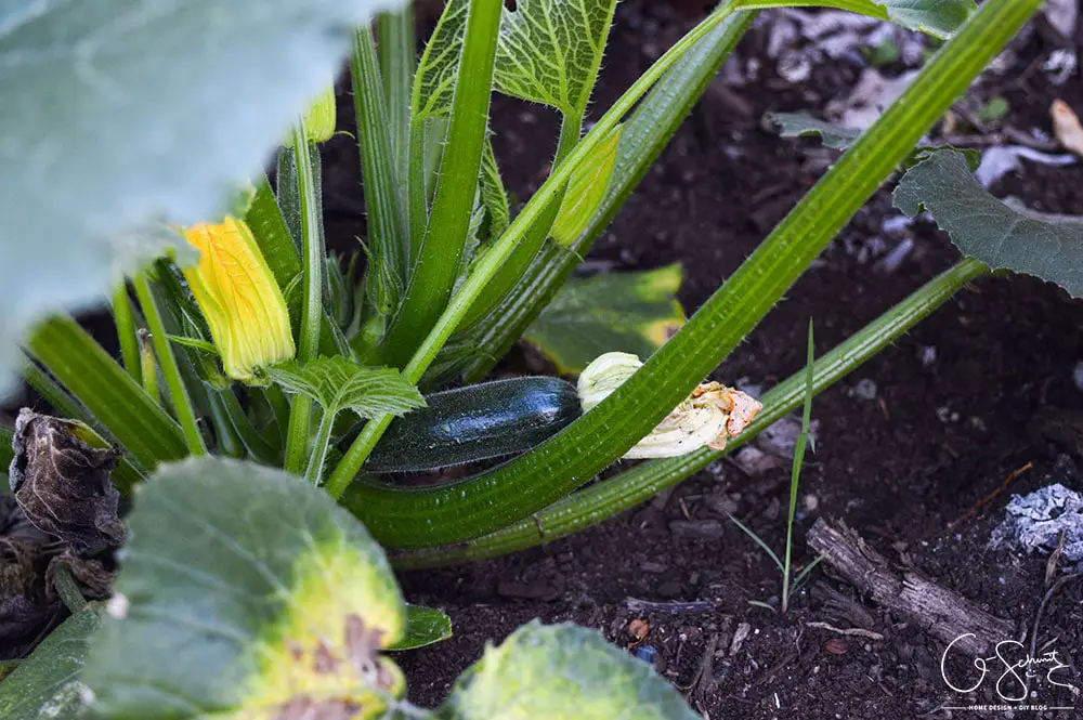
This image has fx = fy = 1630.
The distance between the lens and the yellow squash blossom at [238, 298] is 88 cm.
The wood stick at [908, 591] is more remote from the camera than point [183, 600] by 32 cm.
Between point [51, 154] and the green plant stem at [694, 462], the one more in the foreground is point [51, 154].
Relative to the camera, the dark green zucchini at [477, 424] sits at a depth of 101 cm.
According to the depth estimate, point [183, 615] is 71 cm from the camera.
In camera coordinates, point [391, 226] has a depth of 106 cm.
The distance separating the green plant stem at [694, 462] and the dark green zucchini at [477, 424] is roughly 14 cm.
